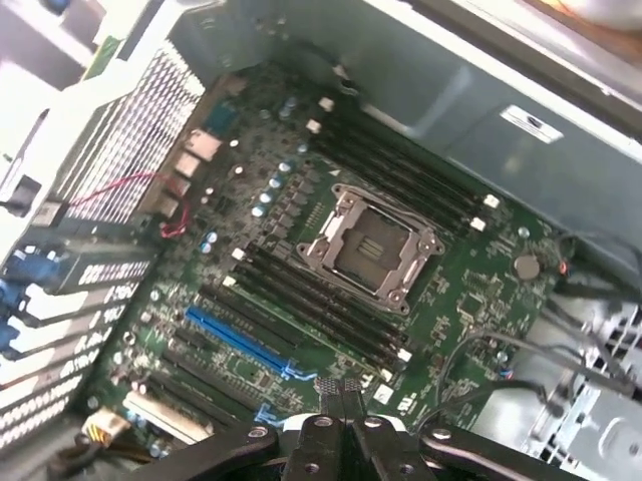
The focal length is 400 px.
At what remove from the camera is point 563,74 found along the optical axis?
17.0 cm

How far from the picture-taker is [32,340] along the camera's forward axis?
0.216 metres

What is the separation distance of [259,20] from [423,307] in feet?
0.775

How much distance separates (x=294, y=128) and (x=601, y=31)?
27.9 cm

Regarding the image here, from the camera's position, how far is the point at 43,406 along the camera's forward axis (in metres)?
0.274

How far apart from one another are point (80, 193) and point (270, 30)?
0.507 feet

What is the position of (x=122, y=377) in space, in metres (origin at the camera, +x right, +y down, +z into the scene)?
(-0.160, 0.107, 0.318)

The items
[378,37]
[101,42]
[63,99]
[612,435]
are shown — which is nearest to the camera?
[63,99]

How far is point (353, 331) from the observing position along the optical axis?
1.037ft

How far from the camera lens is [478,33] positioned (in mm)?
171

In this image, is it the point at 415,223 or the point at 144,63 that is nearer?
the point at 144,63

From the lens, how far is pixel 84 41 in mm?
326

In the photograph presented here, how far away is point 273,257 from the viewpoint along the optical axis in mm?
314

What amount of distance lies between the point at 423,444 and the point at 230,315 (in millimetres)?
249

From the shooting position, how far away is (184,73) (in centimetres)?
24.9

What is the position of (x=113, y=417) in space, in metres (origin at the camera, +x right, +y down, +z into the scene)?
(-0.165, 0.138, 0.313)

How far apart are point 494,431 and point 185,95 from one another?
358mm

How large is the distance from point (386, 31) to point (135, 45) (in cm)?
12.5

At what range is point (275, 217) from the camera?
0.320 meters

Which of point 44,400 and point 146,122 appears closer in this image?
point 146,122

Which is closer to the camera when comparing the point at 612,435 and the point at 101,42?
the point at 612,435

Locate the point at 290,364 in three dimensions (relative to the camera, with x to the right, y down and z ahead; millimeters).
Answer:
(-24, 94, 312)

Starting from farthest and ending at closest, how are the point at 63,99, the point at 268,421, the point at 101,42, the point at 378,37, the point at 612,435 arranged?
the point at 268,421 → the point at 101,42 → the point at 612,435 → the point at 378,37 → the point at 63,99
